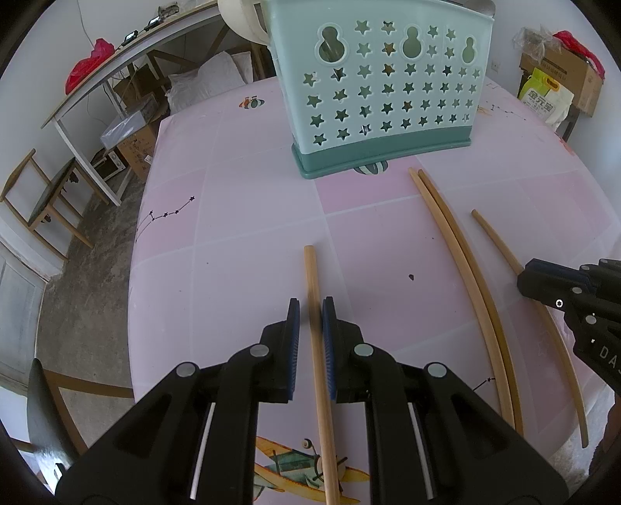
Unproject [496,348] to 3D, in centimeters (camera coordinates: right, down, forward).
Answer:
(10.4, 5.7, 9.5)

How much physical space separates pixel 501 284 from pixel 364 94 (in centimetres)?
15.8

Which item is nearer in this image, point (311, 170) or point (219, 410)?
point (219, 410)

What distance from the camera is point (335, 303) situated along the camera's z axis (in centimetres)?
13.1

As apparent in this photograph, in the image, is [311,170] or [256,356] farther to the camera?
[311,170]

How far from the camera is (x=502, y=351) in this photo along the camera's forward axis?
0.313 ft

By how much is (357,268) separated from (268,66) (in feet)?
5.367

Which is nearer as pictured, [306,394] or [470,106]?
[306,394]

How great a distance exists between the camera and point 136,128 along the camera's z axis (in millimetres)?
823

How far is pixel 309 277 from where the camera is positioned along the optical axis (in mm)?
138

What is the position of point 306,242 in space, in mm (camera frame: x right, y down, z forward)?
(-4, -3, 155)

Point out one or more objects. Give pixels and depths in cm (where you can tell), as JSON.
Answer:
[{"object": "long white desk", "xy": [115, 65]}, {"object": "wooden chair", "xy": [46, 194]}, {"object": "rough grey concrete floor", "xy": [87, 253]}, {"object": "chopstick", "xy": [312, 272], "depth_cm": 13.9}, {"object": "red bag", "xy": [83, 70]}, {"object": "yellow sack", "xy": [545, 97]}]

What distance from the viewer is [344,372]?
0.071 metres

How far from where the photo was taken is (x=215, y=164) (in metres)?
0.219

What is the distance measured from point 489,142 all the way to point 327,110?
0.651 ft

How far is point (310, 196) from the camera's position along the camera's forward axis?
176mm

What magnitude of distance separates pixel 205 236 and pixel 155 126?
1.199 m

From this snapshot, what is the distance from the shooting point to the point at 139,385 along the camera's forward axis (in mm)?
113
